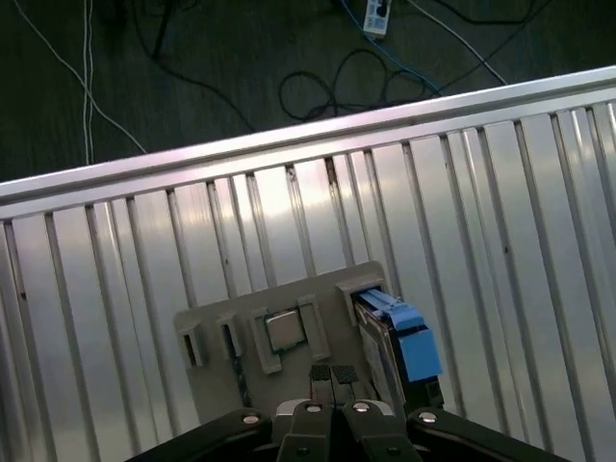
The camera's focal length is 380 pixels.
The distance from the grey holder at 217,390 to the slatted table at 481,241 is 30.0cm.
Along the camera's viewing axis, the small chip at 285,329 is 35.7cm out.
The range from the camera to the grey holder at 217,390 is 36.2cm.
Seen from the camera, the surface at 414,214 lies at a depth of 38.4cm.
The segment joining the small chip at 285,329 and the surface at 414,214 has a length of 17.1cm.
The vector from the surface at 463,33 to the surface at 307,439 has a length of 147.1cm.
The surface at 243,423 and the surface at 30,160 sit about 141.8cm from each other.
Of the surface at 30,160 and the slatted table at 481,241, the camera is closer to the slatted table at 481,241.
